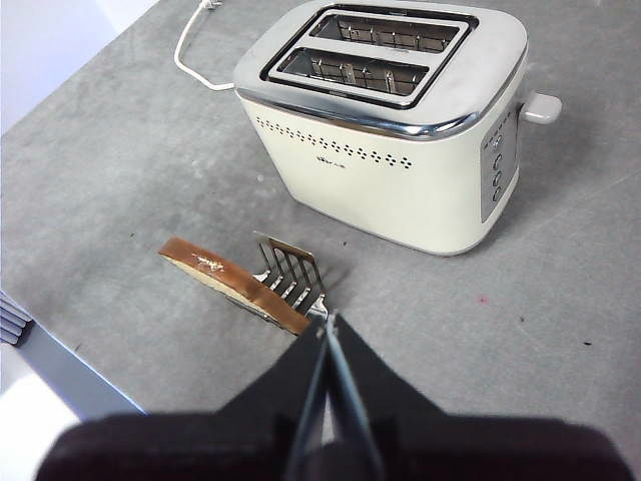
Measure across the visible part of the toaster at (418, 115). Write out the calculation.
True span ≈ 27.7 cm
Edge pixels: (248, 49), (518, 154)
Span in pixels = √((518 − 248)² + (154 − 49)²) = 290 px
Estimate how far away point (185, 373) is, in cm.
47.5
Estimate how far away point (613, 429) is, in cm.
34.5
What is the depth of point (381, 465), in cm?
6.8
